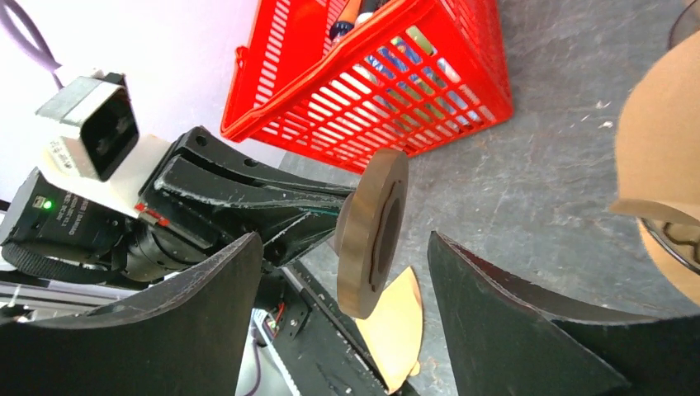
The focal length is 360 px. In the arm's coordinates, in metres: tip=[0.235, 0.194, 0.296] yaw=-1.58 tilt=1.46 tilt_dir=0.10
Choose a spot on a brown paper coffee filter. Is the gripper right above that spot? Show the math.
Brown paper coffee filter: pixel (657, 143)
Where the gripper would land: (561, 328)
Error right in the image ≈ 0.108 m
Error up in the image ≈ 0.023 m
Image right, in the arm's axes = (cos(yaw), sin(yaw)) = (cos(-1.58), sin(-1.58)) = (-0.009, -1.000)
Image up, in the arm's axes = (-sin(yaw), cos(yaw)) = (1.000, -0.009)
Move = error right * image right + error up * image up = 0.108 * (-0.009, -1.000) + 0.023 * (1.000, -0.009) = (0.022, -0.108) m
Goal = tip + move = (0.235, 0.194) + (0.022, -0.108) = (0.257, 0.086) m
Distance to move = sqrt(0.022^2 + (-0.108)^2) = 0.110 m
Lined up (within 0.02 m)? 0.110 >= 0.02, so no
